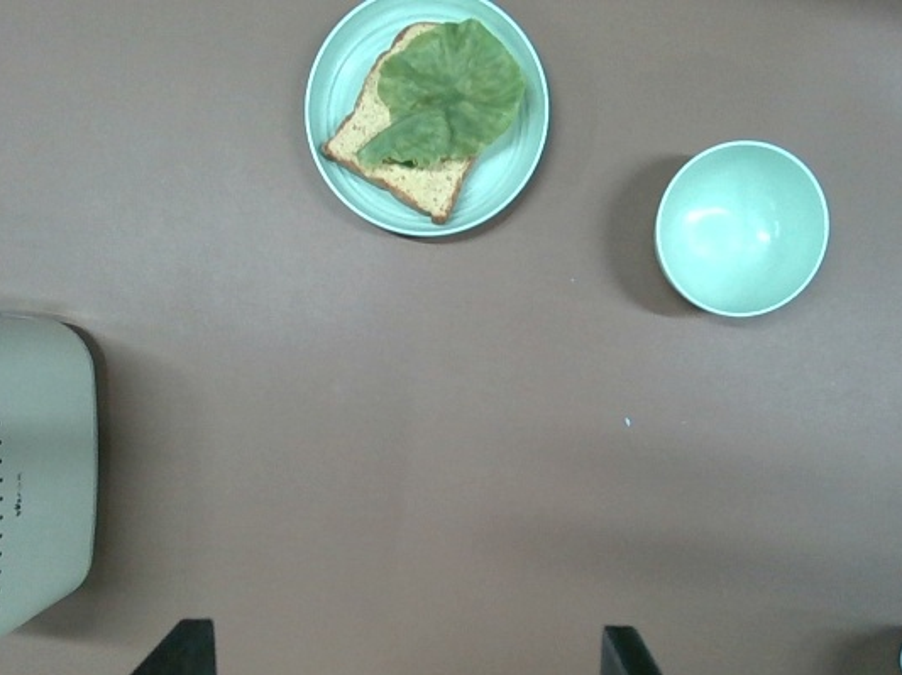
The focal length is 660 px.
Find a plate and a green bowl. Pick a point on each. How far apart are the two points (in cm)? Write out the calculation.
Plate: at (364, 34), depth ≈ 53.9 cm
Green bowl: at (743, 212), depth ≈ 54.4 cm
Difference in the image plane ≈ 34.8 cm
Depth difference = 54.4 − 53.9 = 0.5 cm
Straight-line distance = √(difference in the image plane² + depth difference²) = √(34.8² + 0.5²) = 34.8 cm
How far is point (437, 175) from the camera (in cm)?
53.8
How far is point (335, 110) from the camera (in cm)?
54.6
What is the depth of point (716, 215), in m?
0.547
